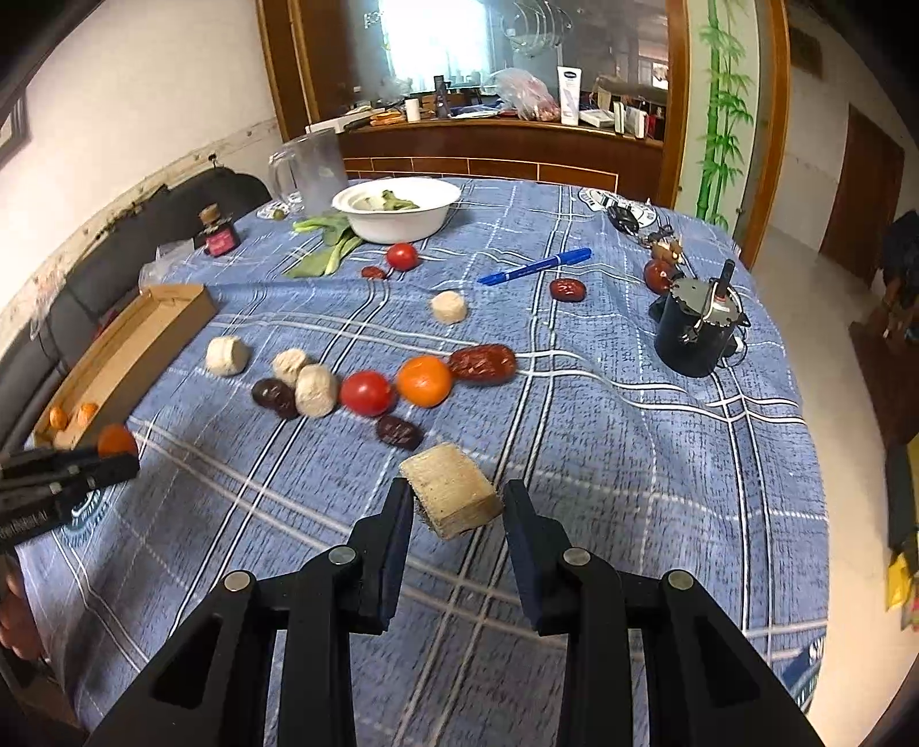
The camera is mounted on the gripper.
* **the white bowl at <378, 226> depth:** 34.7 centimetres
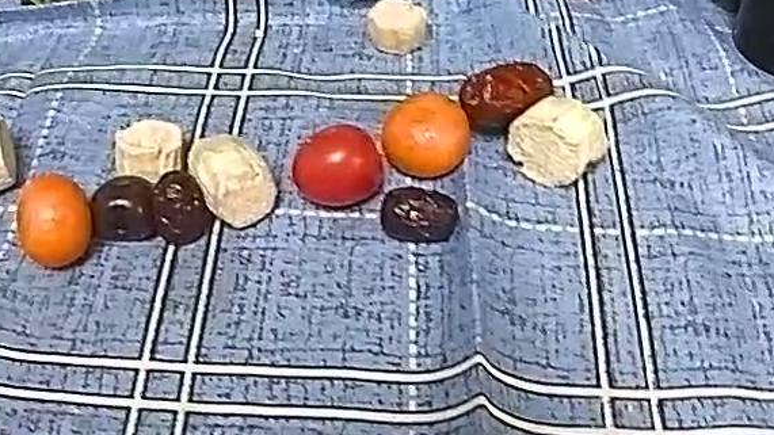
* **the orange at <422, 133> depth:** 30.6 centimetres
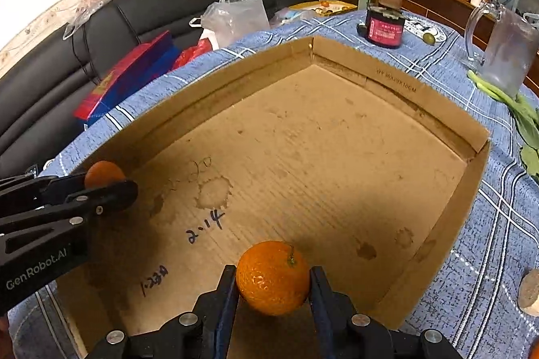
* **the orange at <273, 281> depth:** 10.0 centimetres
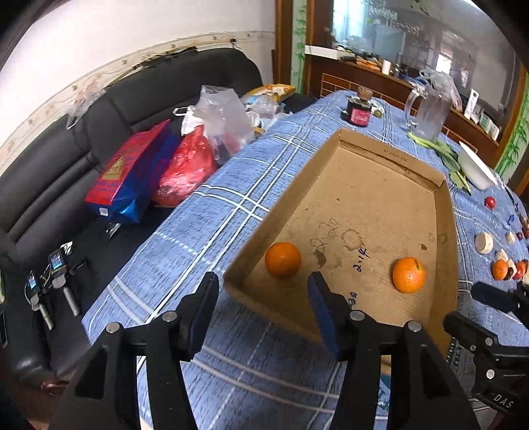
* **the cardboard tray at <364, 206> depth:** 23.1 centimetres
